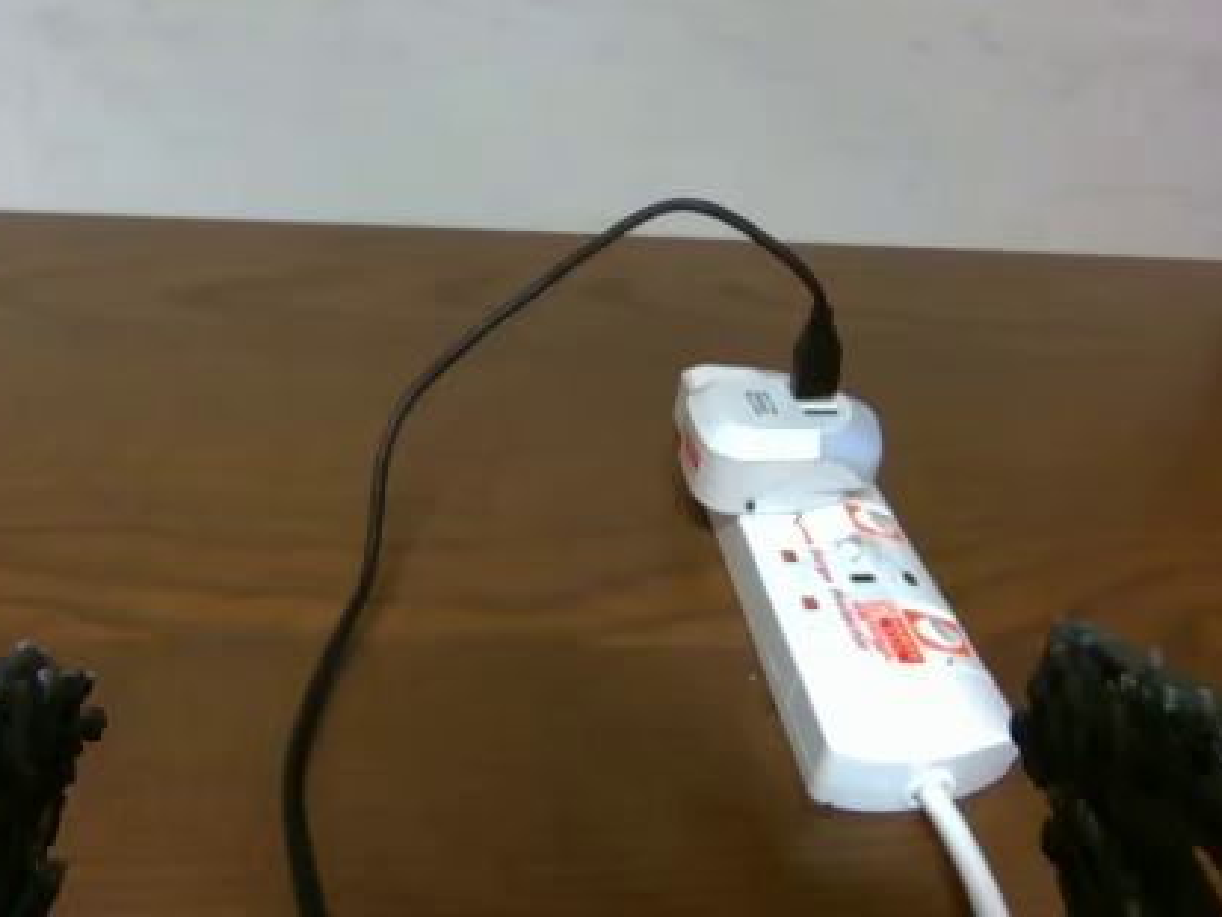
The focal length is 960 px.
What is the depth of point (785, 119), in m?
0.59
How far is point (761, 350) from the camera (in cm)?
50.2
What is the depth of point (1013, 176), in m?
0.61
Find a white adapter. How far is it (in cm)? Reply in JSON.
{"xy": [895, 711], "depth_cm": 27.2}
